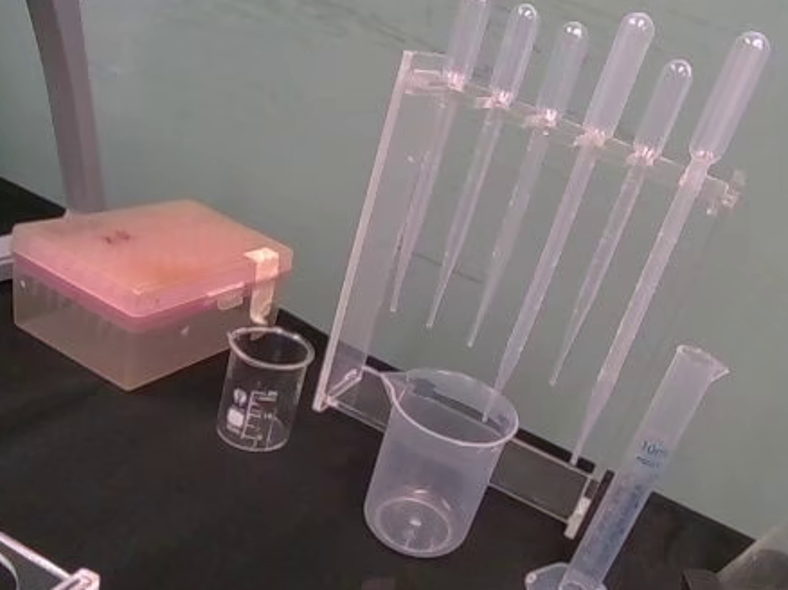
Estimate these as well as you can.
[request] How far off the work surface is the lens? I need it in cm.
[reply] 22.0 cm
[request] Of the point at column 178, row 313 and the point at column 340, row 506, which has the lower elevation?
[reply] the point at column 340, row 506
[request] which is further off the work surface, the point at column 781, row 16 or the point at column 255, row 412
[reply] the point at column 781, row 16
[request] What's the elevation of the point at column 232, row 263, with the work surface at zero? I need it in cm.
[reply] 5.5 cm
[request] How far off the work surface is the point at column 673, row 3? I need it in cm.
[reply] 26.4 cm
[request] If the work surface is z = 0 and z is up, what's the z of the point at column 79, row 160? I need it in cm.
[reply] 6.5 cm
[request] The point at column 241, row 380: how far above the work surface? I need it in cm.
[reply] 3.7 cm
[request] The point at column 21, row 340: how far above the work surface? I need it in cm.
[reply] 0.0 cm
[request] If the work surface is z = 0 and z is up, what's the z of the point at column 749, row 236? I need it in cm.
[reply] 12.0 cm
